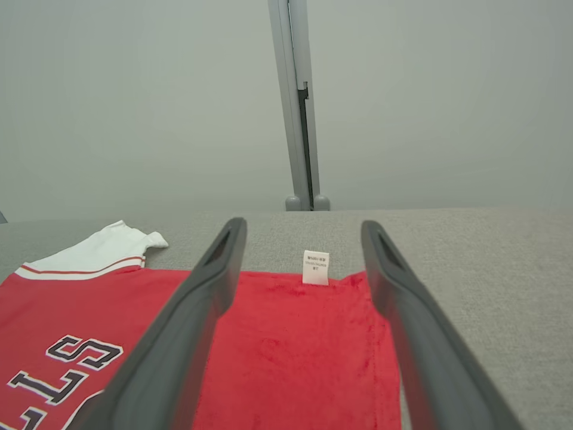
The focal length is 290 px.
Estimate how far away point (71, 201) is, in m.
0.816
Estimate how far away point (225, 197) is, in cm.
74.0
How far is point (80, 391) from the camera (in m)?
0.205
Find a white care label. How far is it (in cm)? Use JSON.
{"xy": [315, 258], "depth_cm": 26.5}
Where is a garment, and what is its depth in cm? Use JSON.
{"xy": [301, 372], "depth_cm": 20.4}
